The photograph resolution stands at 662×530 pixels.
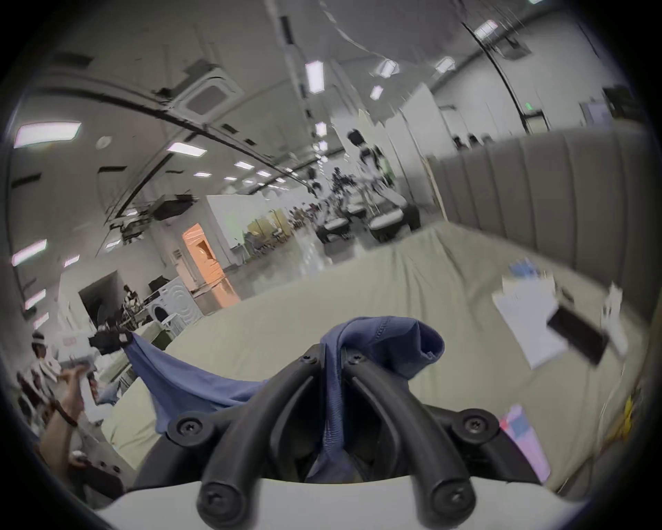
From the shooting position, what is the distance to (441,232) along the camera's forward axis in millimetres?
873

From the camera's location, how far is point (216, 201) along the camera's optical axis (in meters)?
6.719

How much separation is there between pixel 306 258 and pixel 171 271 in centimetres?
633.7

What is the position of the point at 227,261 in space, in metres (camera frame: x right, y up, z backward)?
(-4.092, 0.172, -7.118)

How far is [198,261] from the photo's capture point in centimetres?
694.9

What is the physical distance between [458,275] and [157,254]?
9.074 meters

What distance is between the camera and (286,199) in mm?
7877

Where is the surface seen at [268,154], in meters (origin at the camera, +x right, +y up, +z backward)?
(-2.820, 5.020, -7.682)

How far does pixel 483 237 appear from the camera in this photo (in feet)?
2.058

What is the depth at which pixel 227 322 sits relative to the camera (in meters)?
0.981

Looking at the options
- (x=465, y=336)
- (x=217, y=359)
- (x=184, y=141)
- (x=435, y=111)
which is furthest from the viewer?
(x=184, y=141)

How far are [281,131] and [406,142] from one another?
6.610 meters

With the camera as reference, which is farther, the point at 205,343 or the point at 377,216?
the point at 377,216

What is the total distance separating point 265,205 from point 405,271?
8301mm

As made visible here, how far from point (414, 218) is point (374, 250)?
1.627 m

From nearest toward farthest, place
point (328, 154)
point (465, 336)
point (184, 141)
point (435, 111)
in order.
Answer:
point (465, 336)
point (435, 111)
point (184, 141)
point (328, 154)

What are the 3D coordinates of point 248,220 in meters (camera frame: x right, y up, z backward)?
(-3.602, 1.958, -7.927)

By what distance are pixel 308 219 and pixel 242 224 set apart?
286.1 cm

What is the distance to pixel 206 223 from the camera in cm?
659.2

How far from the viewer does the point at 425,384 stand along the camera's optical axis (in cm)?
28.7

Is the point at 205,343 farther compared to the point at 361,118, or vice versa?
the point at 361,118

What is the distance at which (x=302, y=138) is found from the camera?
7.402 metres

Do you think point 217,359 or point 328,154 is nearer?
point 217,359
